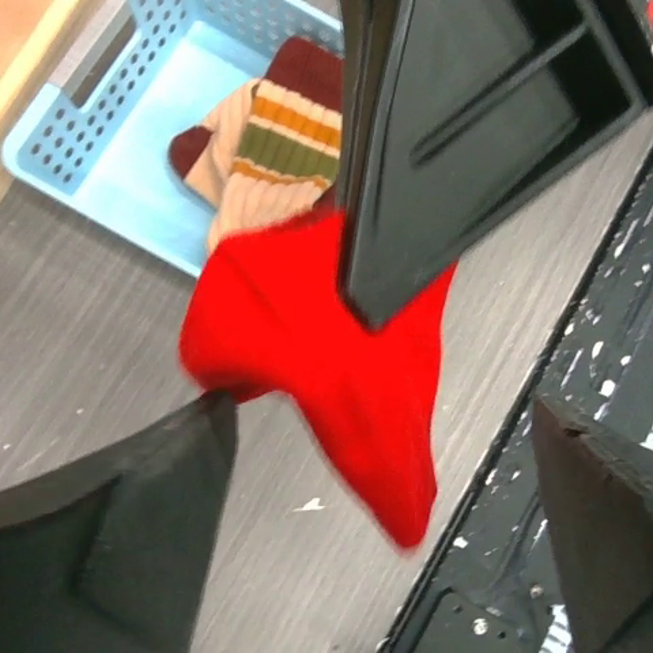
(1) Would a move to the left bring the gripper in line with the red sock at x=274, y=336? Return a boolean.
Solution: True
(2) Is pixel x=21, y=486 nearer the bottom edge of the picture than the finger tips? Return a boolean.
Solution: True
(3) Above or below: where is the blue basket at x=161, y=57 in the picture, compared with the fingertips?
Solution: Above
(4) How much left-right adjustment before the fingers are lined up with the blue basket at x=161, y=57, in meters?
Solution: left 0.184
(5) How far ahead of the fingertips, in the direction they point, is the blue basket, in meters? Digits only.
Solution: 0.391
